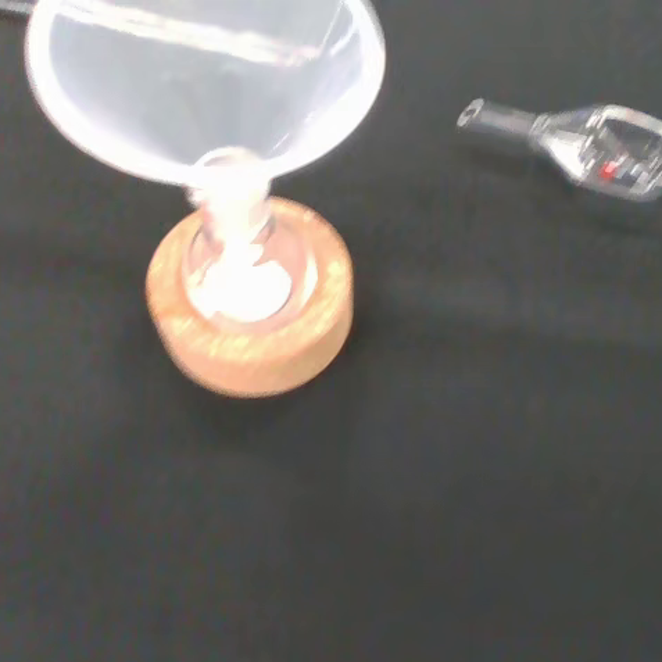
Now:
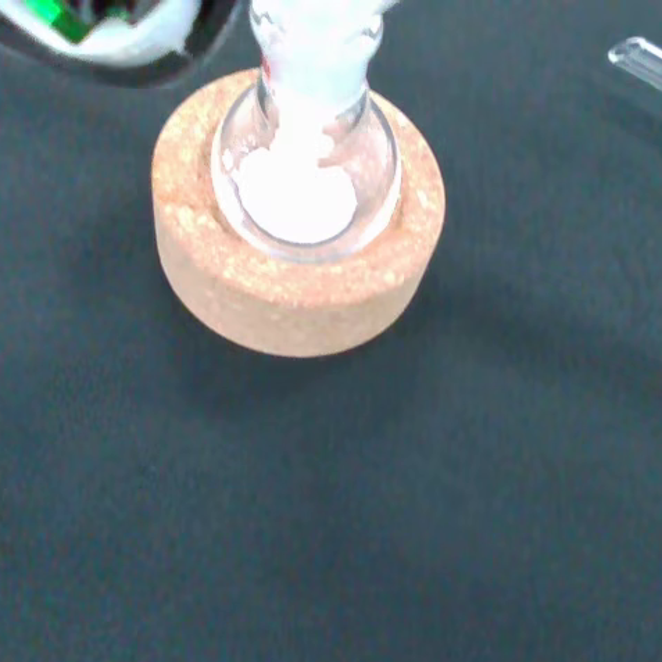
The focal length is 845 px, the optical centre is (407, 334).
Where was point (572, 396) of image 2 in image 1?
[475, 373]
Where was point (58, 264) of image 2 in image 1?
[104, 372]
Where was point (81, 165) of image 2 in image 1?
[103, 302]
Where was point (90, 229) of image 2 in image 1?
[119, 344]
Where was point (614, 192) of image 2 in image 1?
[482, 217]
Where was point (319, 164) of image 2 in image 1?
[255, 264]
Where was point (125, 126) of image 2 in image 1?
[126, 266]
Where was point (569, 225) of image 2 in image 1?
[453, 251]
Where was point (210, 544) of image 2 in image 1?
[245, 530]
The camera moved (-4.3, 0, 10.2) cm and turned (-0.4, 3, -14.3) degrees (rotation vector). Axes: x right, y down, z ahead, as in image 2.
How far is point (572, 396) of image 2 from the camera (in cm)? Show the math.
In image 1: (475, 373)
Lens distortion: small
With the camera's turn undone = (475, 373) rotated by (0.4, -3, 14.3) degrees = (420, 377)
Disparity in x = 420 - 572 = -152 px
Pixels from centre = 420 - 407 = 13 px
Depth = (focal length · move right - pixels from centre · move ahead) / disparity = (845 · (-4.3) - 13 · 10.2) / (-152) = (-3633.5 - 132.6) / (-152) = -3766.1 / (-152) = 24.8 cm
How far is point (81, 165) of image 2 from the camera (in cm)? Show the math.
In image 1: (103, 302)
Lens distortion: small
With the camera's turn undone = (103, 302) rotated by (0.4, -3, 14.3) degrees = (71, 214)
Disparity in y = 214 - 165 = 49 px
Pixels from centre = 214 - 334 = -120 px
Depth = (focal length · move down - pixels from centre · move ahead) / disparity = (845 · 0 - (-120) · 10.2) / 49 = (0 - (-1224)) / 49 = 1224 / 49 = 25.0 cm
